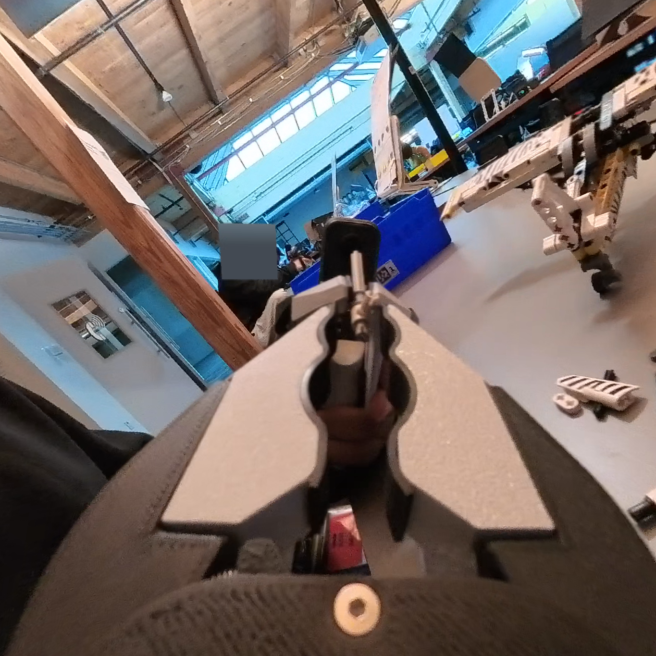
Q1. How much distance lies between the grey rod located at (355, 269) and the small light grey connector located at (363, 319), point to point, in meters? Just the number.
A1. 0.022

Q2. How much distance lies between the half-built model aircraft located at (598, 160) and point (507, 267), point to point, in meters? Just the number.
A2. 0.148

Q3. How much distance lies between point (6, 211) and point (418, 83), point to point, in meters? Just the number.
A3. 4.973

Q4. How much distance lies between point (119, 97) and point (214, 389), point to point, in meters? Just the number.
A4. 5.810

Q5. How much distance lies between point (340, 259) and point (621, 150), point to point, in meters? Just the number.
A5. 0.225

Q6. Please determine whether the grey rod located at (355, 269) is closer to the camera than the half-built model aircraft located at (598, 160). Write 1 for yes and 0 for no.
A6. 1

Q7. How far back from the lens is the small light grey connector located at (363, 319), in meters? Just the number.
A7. 0.151

